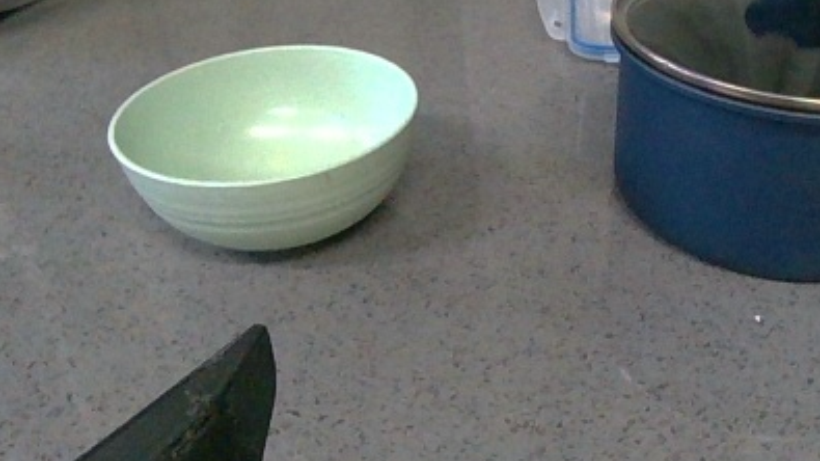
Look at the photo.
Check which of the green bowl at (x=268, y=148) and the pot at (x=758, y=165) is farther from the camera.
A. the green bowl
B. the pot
A
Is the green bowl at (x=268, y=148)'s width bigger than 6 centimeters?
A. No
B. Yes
B
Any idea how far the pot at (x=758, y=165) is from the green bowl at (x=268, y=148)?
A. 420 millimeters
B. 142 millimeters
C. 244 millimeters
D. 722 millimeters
C
